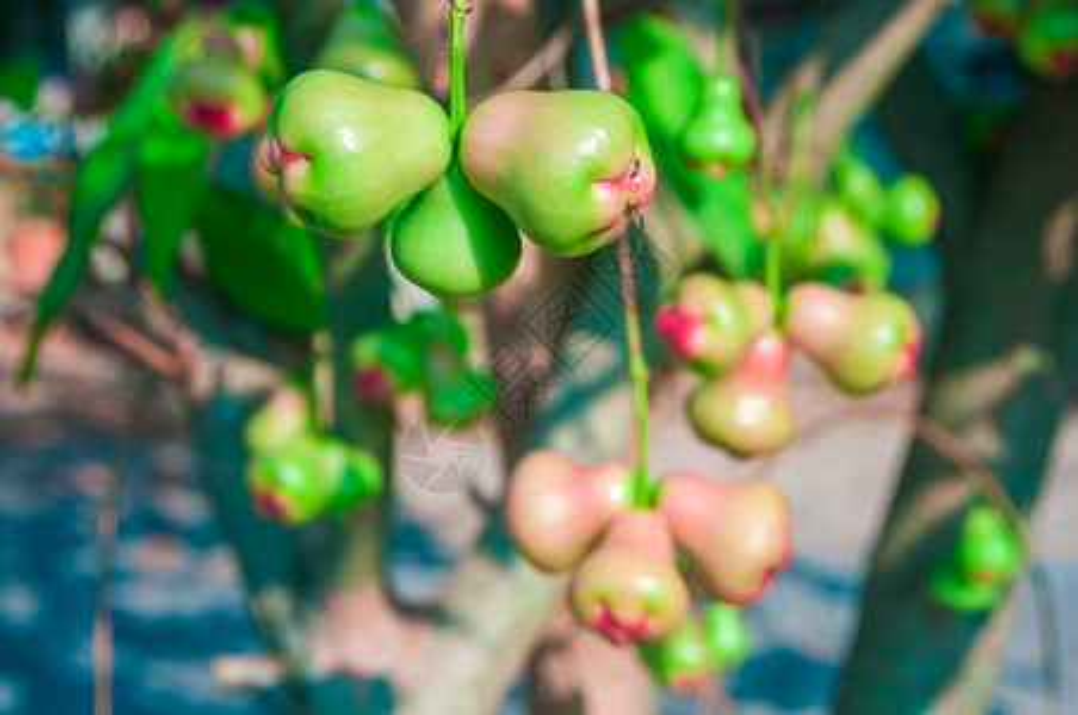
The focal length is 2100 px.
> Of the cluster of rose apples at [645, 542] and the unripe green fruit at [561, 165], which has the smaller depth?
The unripe green fruit.
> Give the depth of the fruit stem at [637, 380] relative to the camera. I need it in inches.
About 24.4in.
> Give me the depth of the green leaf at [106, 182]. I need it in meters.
About 0.709m.
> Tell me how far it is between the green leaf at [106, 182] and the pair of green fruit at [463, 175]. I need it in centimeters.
About 21.7cm.
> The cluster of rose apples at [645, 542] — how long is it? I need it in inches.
About 3.4in.
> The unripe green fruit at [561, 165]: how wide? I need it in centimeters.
About 3.8cm.
